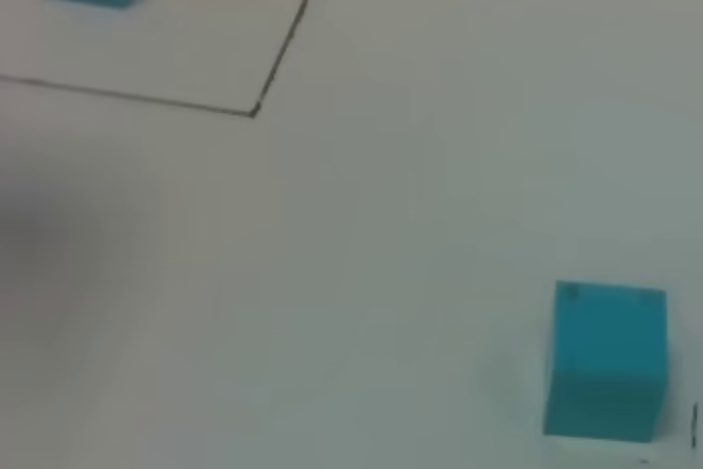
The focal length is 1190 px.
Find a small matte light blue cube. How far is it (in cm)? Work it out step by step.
Position in the image: (610, 356)
Edges: (603, 437), (615, 286)
Span in pixels = √((615 − 603)² + (437 − 286)²) = 151 px
Real span ≈ 5.4 cm
Distance = focal length × real span ÷ span in pixels = 1190 × 5.4 ÷ 151 = 42.6 cm
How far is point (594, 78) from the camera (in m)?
0.566
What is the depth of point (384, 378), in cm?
44.4
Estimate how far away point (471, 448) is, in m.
0.427
